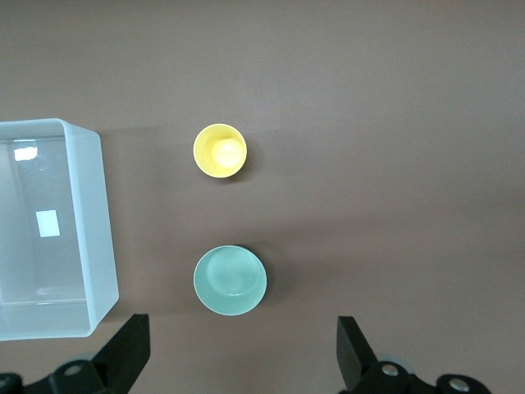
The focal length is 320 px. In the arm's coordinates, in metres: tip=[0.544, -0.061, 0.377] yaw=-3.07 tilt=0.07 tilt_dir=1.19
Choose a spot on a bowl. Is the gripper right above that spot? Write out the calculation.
Bowl: pixel (230, 280)
Going straight down, the gripper lands at: (266, 202)
Gap right in the image ≈ -0.065 m
Gap up in the image ≈ -0.139 m
Image right, in the arm's axes = (cos(yaw), sin(yaw)) = (cos(-3.07), sin(-3.07)) = (-0.997, -0.072)
Image up, in the arm's axes = (-sin(yaw), cos(yaw)) = (0.072, -0.997)
Move = gap right * image right + gap up * image up = -0.065 * (-0.997, -0.072) + (-0.139) * (0.072, -0.997) = (0.055, 0.143) m
New position = tip + move = (0.544, -0.061) + (0.055, 0.143) = (0.599, 0.082) m
Distance to move = sqrt(0.055^2 + 0.143^2) = 0.153 m
Lined up (within 0.02 m)? 0.153 >= 0.02, so no
